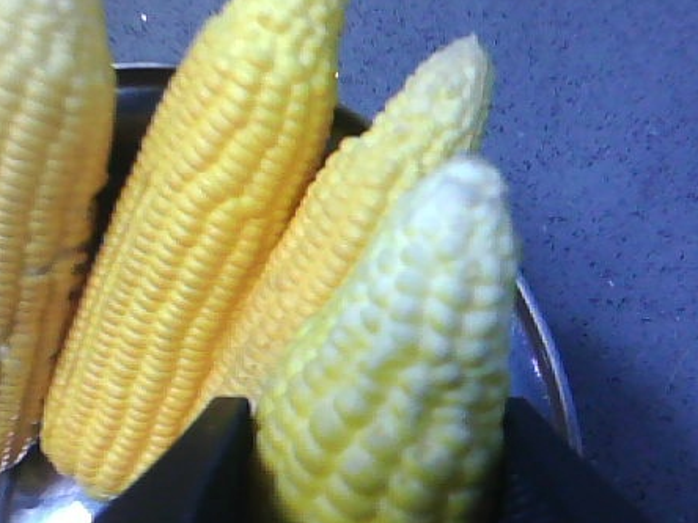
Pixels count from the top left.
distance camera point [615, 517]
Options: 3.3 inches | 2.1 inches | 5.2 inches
3.3 inches
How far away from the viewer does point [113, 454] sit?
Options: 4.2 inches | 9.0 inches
9.0 inches
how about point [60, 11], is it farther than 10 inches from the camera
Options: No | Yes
No
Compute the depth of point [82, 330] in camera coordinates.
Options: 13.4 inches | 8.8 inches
8.8 inches
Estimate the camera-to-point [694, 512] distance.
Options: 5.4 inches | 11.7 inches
11.7 inches
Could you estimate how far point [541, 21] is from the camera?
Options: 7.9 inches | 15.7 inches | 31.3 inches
15.7 inches
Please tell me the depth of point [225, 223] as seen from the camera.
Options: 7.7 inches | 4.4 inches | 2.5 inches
7.7 inches
